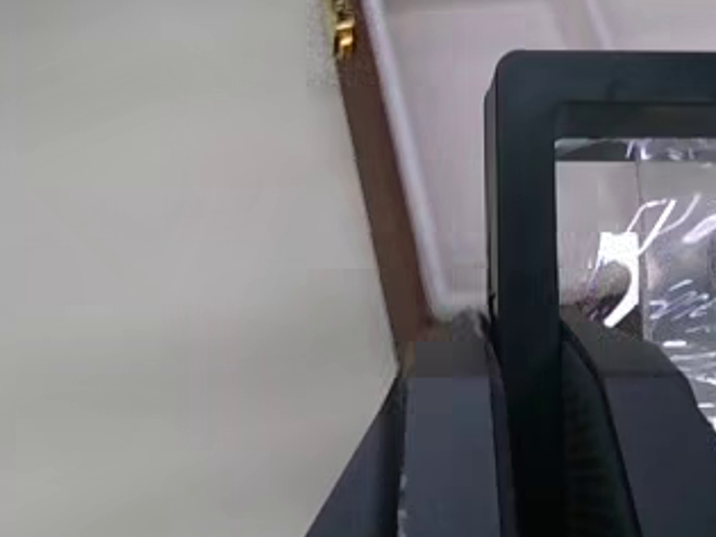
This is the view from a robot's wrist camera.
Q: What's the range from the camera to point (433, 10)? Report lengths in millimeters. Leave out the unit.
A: 314
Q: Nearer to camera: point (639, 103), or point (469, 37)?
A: point (639, 103)
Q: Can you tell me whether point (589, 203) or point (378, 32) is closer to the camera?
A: point (589, 203)
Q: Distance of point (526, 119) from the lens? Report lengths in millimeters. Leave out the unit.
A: 102
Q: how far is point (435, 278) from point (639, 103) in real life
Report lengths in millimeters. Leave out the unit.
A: 123
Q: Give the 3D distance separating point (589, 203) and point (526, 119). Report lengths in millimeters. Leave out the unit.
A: 14
